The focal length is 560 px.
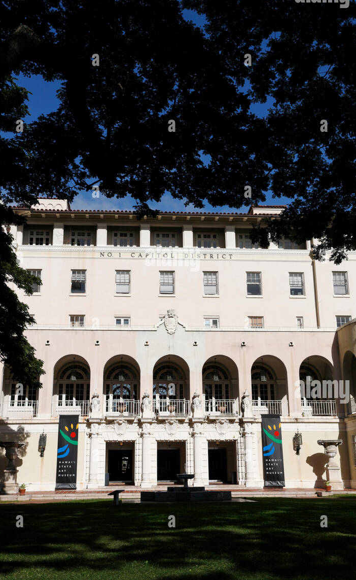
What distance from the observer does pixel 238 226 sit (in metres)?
45.3

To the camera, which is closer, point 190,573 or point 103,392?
point 190,573

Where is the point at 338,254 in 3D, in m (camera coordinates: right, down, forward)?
(3.97, -0.89, 13.89)

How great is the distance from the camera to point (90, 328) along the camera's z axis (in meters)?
38.5

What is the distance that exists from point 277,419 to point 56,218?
890 inches

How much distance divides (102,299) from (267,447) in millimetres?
16156

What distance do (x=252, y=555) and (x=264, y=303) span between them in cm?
3509

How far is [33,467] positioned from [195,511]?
851 inches

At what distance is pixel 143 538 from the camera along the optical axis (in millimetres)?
10688

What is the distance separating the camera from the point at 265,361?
41.8m

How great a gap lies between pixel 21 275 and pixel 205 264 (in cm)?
2035

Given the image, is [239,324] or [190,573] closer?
[190,573]

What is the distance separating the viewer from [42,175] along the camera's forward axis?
10.6 meters

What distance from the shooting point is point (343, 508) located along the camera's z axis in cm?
1712

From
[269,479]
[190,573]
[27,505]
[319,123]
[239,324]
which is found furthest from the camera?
[239,324]

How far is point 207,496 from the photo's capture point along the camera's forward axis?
23737 millimetres

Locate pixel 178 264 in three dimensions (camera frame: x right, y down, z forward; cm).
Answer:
(2, -200, 4354)

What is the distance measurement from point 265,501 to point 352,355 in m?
19.6

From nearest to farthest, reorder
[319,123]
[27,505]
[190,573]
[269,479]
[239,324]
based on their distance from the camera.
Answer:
1. [190,573]
2. [319,123]
3. [27,505]
4. [269,479]
5. [239,324]

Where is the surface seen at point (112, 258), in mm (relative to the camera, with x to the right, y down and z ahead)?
(-5098, -2423, 43387)

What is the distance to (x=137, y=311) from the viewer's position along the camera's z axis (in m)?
42.5

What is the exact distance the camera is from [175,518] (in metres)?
14.1

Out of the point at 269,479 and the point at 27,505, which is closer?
the point at 27,505
